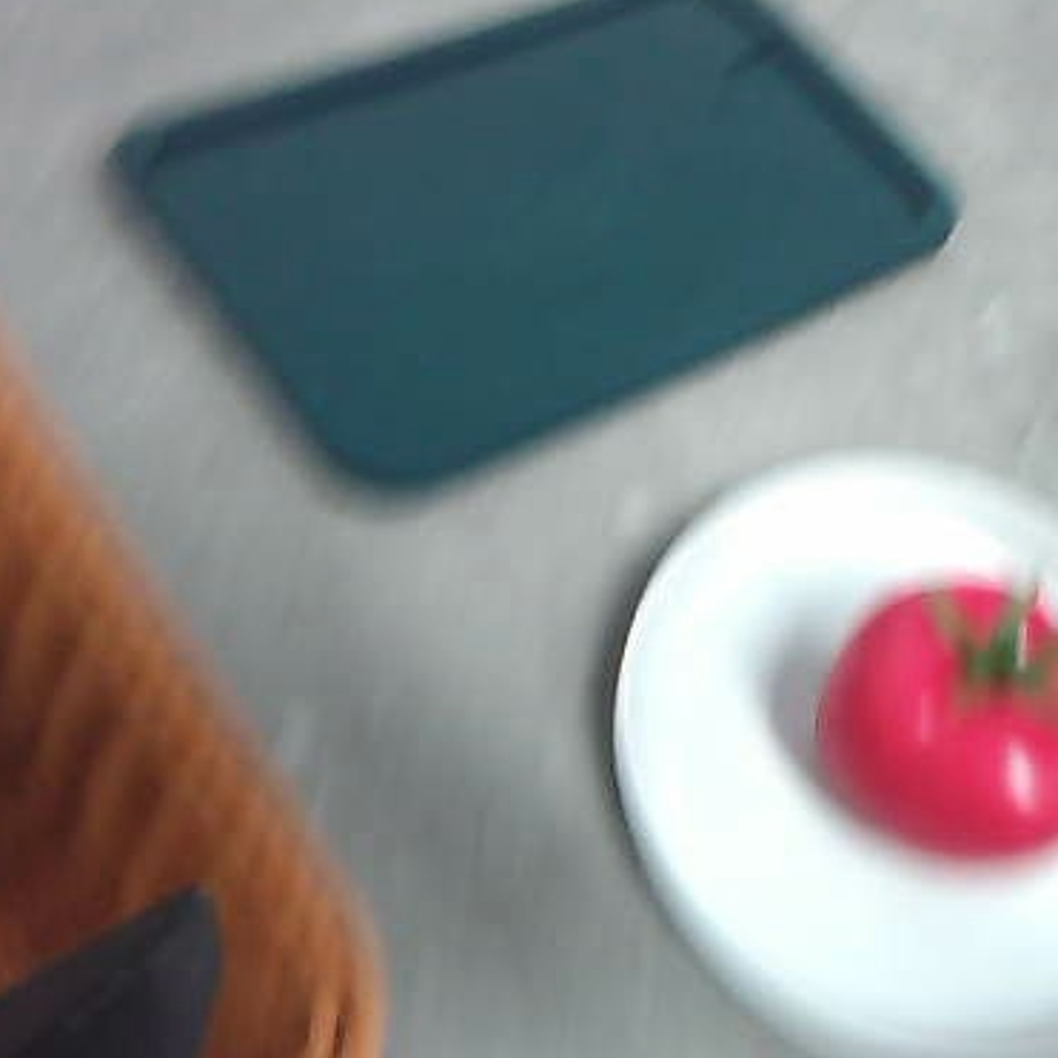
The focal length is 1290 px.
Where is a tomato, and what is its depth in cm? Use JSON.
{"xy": [973, 731], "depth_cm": 31.6}
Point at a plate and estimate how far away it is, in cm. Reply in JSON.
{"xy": [942, 976], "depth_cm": 35.1}
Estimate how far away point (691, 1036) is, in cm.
33.3
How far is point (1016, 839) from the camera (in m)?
0.326
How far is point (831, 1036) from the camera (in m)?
0.340
